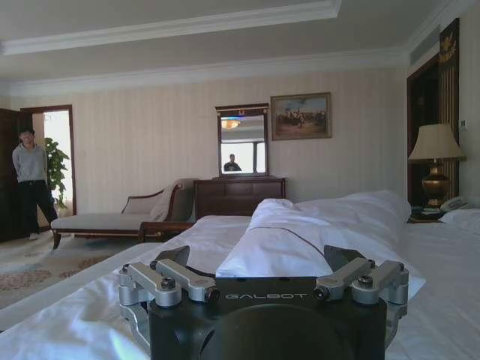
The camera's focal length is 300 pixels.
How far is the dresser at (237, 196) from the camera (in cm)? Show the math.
Real size ≈ 114.2 cm
Edge pixels: (195, 199), (285, 193)
Size in pixels = √((285 − 195)² + (199 − 193)²) = 90 px
Depth = focal length × real size / size in pixels = 300 × 114.2 / 90 = 380.7 cm
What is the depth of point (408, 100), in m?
3.653
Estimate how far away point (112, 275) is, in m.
0.996
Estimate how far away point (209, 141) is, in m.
4.234
